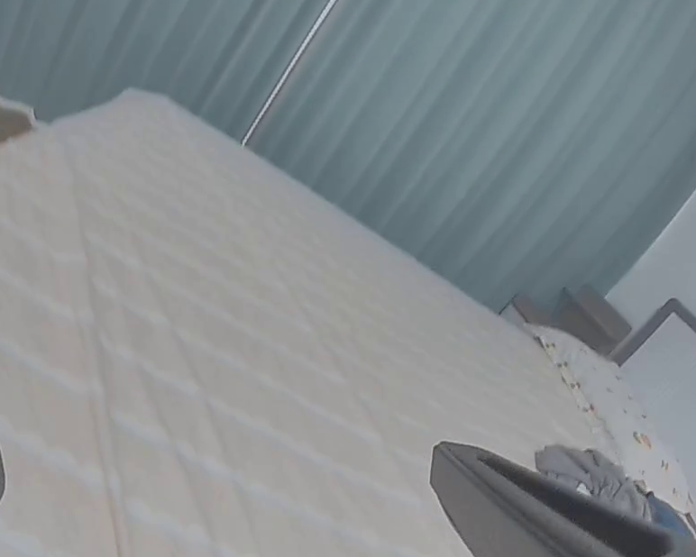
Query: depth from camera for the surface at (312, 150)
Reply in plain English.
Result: Depth: 5.3 ft.
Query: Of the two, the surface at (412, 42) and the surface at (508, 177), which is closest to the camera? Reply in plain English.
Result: Closer: the surface at (412, 42)
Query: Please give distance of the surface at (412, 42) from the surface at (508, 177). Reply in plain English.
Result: Approximately 2.0 ft.
